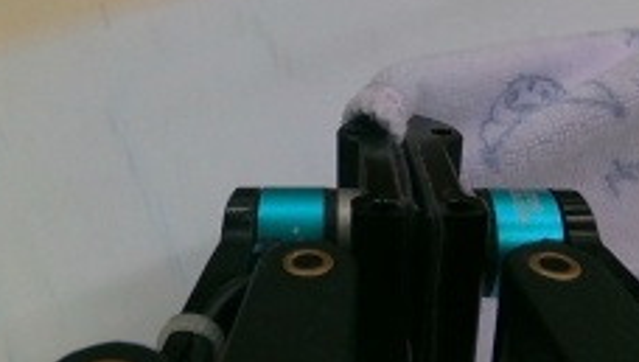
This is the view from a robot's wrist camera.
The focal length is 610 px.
What distance separates the spot at x=43, y=102 from the camera?
23.6 centimeters
What's the z-distance of the spot at x=242, y=181 from the camera?
21.8 centimeters
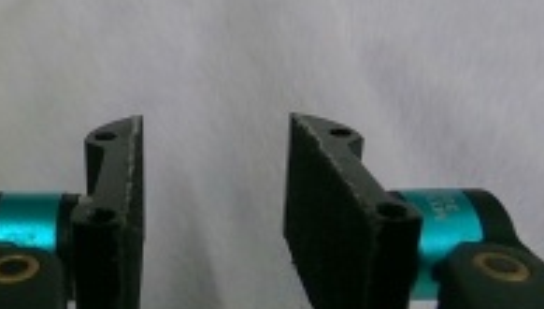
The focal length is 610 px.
What distance separates the spot at x=110, y=245 from the camera?
7.2 centimeters
What's the z-distance of the spot at x=102, y=240 from the camera?
7.1 centimeters
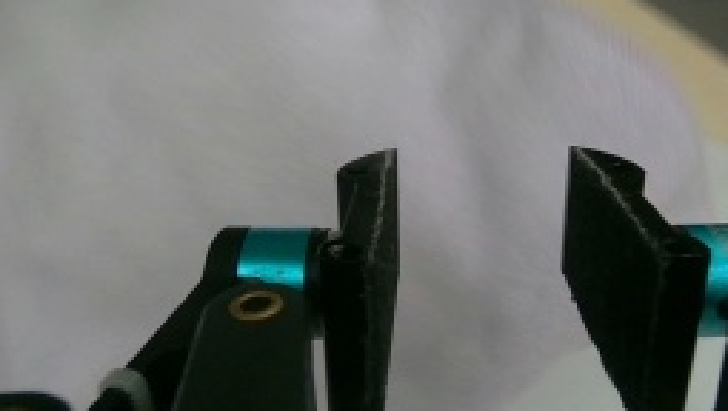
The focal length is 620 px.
What distance separates the towel @ x=169, y=95 from the camera?
30.9 centimeters
What's the z-distance of the spot at x=458, y=252 from the camera?
26.5 centimeters
